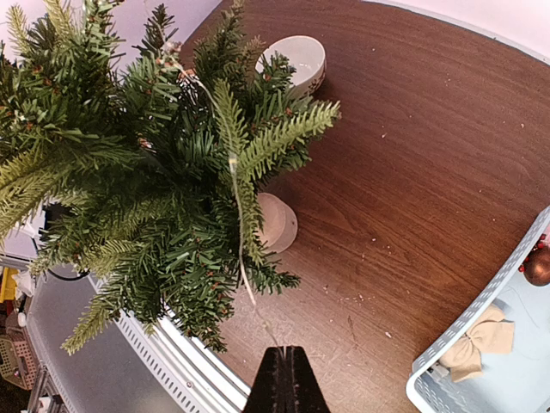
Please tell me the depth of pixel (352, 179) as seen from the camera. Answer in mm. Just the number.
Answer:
399
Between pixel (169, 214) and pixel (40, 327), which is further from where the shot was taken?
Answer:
pixel (40, 327)
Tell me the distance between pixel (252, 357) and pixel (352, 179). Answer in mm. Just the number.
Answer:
291
